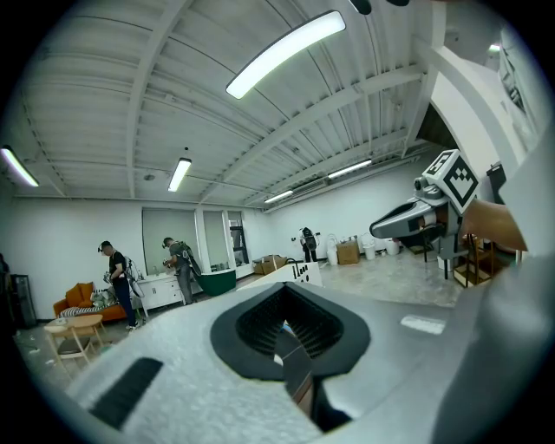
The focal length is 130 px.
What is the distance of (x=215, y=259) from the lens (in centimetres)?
391.6

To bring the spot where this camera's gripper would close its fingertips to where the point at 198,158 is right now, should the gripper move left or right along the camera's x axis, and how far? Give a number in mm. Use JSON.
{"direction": "left", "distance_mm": 1553}

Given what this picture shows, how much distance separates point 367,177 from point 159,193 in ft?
20.437

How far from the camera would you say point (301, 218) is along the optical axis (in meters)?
5.221

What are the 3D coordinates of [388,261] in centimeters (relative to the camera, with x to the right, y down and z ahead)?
(273.5, 105.4, 269.3)

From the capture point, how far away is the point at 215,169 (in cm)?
258.2

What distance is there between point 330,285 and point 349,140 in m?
3.127

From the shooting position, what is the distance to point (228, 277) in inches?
132.10

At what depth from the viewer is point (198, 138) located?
1636 millimetres

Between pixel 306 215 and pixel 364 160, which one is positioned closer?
pixel 364 160

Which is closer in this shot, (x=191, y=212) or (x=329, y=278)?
(x=329, y=278)

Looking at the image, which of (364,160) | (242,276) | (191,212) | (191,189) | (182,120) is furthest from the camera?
(242,276)

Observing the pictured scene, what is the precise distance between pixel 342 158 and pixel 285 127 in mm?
1799

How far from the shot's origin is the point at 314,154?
2.864 meters

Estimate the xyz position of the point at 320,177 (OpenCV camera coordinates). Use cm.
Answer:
(130.4, -142.0, 413.4)

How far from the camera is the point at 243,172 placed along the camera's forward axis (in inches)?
117.40

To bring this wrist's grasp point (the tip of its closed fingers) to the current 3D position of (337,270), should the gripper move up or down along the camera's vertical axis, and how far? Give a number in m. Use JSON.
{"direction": "down", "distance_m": 1.312}

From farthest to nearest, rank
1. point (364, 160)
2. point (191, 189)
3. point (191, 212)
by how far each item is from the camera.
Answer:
1. point (191, 212)
2. point (191, 189)
3. point (364, 160)

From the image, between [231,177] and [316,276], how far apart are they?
2.738 metres

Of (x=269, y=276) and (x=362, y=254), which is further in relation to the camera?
(x=362, y=254)

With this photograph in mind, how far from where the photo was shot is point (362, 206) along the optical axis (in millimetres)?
3982

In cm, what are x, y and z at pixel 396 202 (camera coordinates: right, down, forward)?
(367.6, -56.0, 335.5)

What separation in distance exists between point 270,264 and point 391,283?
3.361 metres

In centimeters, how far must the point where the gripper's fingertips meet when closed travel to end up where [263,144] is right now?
240.1

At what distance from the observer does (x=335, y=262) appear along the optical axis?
383.0cm

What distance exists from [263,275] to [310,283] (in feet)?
8.886

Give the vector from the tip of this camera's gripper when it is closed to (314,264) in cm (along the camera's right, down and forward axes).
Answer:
(62.8, 80.6, 228.0)
